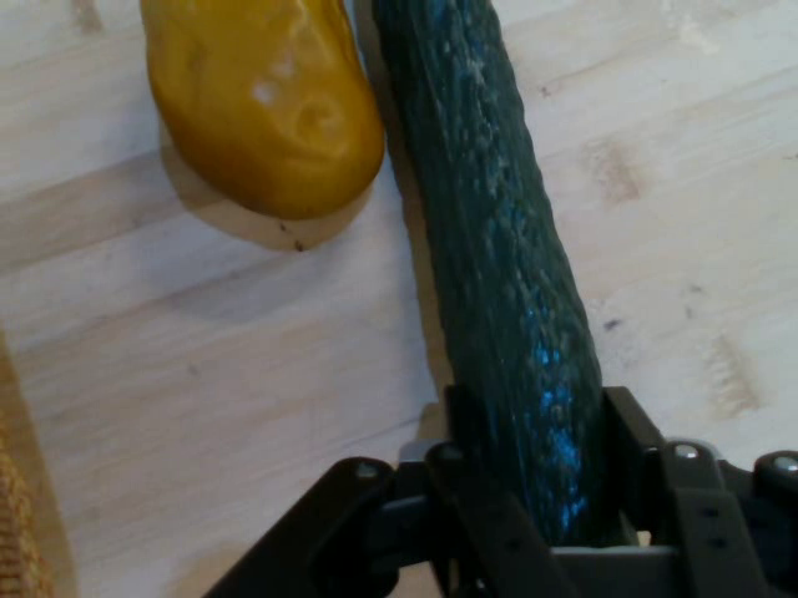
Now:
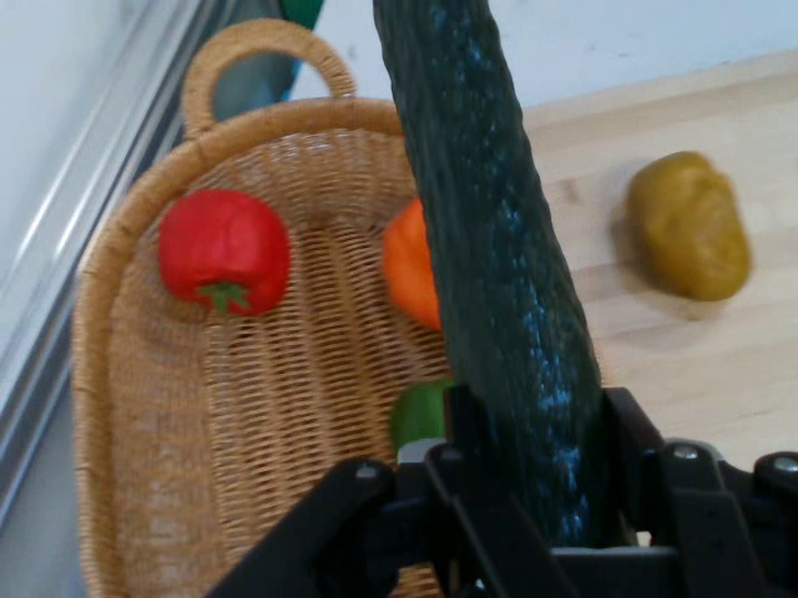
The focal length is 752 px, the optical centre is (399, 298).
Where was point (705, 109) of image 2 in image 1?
out of view
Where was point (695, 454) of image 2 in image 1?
on the gripper
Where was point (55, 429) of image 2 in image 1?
out of view
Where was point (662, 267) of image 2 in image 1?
[199, 160]
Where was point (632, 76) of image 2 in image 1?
out of view
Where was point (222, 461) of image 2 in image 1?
out of view
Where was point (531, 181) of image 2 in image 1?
moved
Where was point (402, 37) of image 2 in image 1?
out of view
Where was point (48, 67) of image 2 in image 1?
out of view
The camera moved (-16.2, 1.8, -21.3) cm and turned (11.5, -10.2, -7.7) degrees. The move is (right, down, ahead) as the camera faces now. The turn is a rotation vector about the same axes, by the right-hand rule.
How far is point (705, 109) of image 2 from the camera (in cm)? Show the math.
Match in image 1: out of view, so can't triangulate
Depth by eye ≈ 51.8 cm
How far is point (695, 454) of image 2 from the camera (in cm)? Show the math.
Match in image 1: it moves with the camera, so can't triangulate
Depth by eye ≈ 13.5 cm
